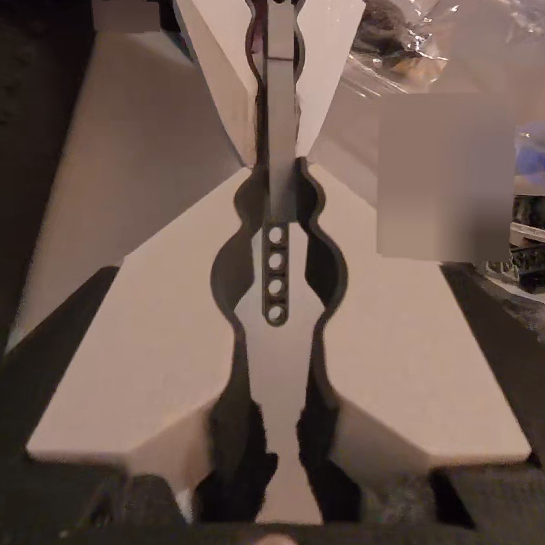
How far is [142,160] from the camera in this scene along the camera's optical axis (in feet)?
0.94

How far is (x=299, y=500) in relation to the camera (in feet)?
0.77

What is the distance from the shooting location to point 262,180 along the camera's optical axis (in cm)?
13.8

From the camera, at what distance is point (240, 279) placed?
106 millimetres

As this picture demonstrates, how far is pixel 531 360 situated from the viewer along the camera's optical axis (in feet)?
0.26

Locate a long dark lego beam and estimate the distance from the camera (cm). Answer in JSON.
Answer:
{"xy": [277, 181], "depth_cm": 14.2}

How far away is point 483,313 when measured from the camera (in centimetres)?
8.5

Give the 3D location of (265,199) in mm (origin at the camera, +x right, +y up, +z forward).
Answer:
(-2, 21, 142)

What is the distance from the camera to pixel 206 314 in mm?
85

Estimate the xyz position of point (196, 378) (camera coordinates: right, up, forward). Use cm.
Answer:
(-1.1, -1.5, 7.5)

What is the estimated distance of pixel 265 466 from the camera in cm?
23.8
